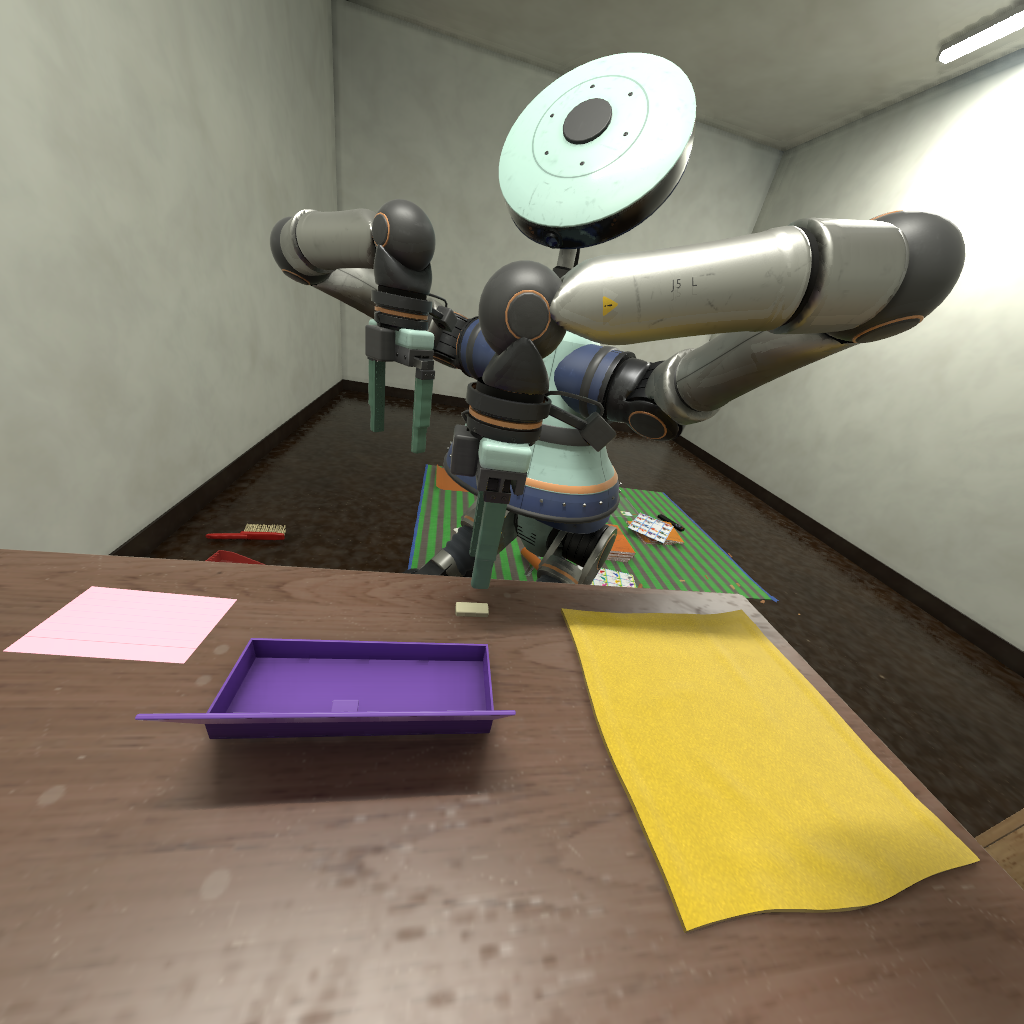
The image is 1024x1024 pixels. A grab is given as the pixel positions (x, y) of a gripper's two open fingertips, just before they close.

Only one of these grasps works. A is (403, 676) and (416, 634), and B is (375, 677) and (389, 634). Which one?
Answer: B

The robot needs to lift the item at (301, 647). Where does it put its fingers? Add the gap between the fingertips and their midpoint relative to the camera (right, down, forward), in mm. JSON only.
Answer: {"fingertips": [[360, 676], [371, 634]], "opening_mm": 45, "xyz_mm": [-130, 128, 339]}

